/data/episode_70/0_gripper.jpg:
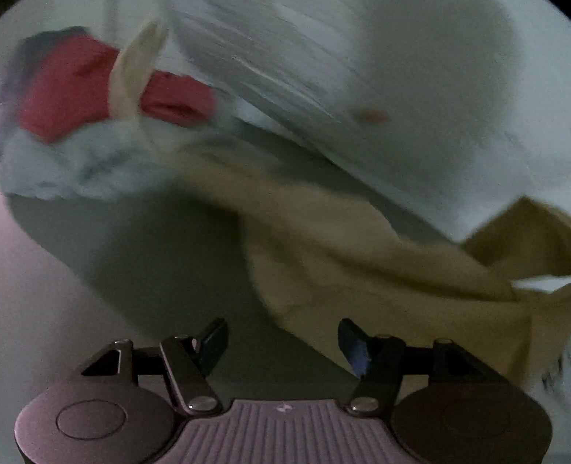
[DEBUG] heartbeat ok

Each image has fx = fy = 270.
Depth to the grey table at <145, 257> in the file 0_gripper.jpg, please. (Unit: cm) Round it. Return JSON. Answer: {"answer_cm": 32}
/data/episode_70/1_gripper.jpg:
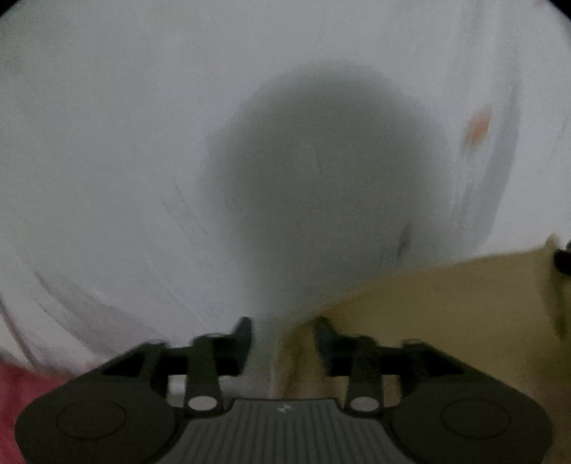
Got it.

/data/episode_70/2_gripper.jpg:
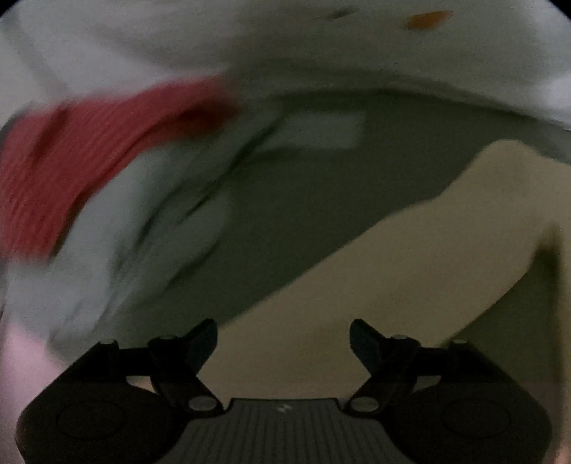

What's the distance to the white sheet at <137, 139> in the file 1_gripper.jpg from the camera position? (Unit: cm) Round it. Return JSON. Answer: {"answer_cm": 32}
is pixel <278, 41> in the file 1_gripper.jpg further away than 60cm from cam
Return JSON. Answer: {"answer": false}
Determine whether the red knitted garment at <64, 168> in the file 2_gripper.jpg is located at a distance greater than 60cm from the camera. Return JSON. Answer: {"answer": false}
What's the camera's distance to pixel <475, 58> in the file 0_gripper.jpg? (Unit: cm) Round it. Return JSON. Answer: {"answer_cm": 31}
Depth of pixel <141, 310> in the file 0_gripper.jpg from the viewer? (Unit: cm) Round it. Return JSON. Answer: {"answer_cm": 27}
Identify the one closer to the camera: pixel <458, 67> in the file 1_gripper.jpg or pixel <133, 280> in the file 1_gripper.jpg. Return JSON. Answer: {"answer": "pixel <458, 67> in the file 1_gripper.jpg"}
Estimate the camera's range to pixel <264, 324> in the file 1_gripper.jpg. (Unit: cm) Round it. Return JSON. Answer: {"answer_cm": 37}
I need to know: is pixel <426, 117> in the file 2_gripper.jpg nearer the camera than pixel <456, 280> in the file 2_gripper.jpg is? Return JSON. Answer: {"answer": false}
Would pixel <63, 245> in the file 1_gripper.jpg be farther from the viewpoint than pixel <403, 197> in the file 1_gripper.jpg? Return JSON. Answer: {"answer": true}
